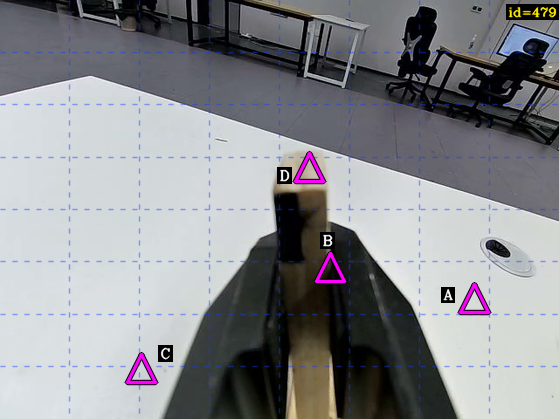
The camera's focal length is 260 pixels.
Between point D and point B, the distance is 2.7 centimetres.
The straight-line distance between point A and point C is 29.7 centimetres.
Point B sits 6.6 centimetres from the camera.
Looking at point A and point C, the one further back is point A.
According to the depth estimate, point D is 6.9 centimetres from the camera.
